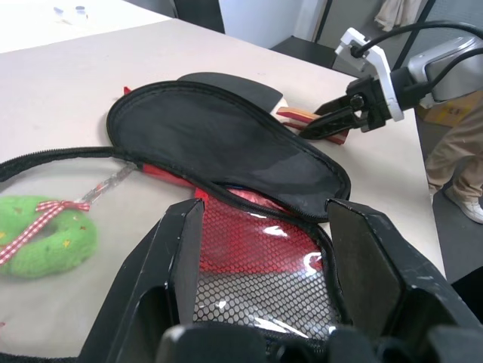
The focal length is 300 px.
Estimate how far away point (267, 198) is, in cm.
26.1
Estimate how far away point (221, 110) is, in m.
0.387
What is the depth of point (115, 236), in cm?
21.5
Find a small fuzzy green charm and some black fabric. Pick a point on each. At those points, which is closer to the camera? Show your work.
Small fuzzy green charm: pixel (69, 243), depth ≈ 19.2 cm
Black fabric: pixel (197, 126), depth ≈ 34.7 cm
Comparison: 19.2 < 34.7
Closer to the camera: small fuzzy green charm
